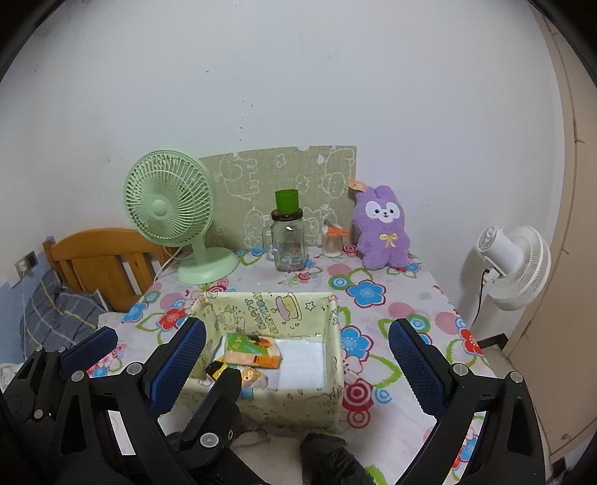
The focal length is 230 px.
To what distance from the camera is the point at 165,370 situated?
0.068 m

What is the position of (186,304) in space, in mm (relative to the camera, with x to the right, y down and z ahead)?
(-237, 105, 448)

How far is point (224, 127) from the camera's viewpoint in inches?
20.52

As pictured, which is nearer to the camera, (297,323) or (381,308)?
(297,323)

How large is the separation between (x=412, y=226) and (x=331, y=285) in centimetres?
34.8

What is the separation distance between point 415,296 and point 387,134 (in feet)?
1.375

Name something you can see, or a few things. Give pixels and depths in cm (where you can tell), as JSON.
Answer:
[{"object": "pale yellow cartoon-print fabric box", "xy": [269, 304], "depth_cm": 31.4}, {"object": "white fan", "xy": [515, 265]}, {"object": "floral tablecloth", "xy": [403, 310], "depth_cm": 39.3}, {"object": "purple plush bunny", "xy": [381, 231], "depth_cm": 51.1}]

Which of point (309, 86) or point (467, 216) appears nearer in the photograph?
point (309, 86)

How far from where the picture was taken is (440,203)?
1.956 ft

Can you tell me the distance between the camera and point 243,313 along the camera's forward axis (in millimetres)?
322

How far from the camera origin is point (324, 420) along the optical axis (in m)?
0.204

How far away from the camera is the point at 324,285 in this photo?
0.488 meters

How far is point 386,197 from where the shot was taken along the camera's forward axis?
1.801 ft

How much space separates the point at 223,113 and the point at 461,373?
66.1cm

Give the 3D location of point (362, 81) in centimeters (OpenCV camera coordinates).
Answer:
(16.9, -45.1, 45.3)

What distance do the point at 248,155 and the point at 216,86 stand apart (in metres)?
0.224

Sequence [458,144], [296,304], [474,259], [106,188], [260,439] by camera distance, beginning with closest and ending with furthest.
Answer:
[260,439], [296,304], [458,144], [106,188], [474,259]

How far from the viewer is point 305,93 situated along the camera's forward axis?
0.477 meters
